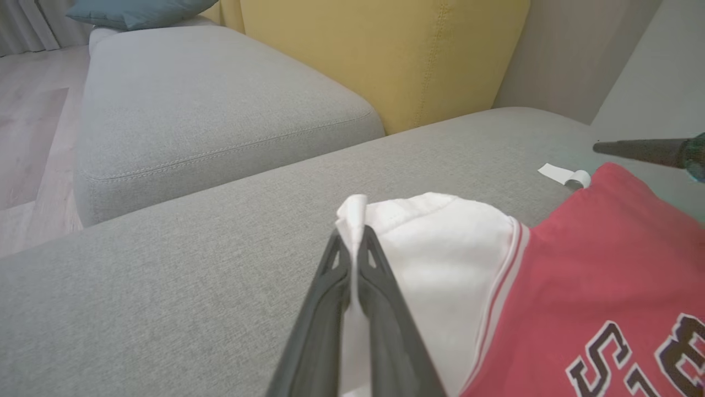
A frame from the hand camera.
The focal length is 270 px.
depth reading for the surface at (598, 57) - 53 cm
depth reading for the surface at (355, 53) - 64 cm
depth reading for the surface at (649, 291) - 19 cm
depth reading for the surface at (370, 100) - 65 cm
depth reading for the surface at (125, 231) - 24 cm
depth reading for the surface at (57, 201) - 78 cm
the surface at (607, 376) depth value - 16 cm
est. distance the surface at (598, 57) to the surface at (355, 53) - 52 cm
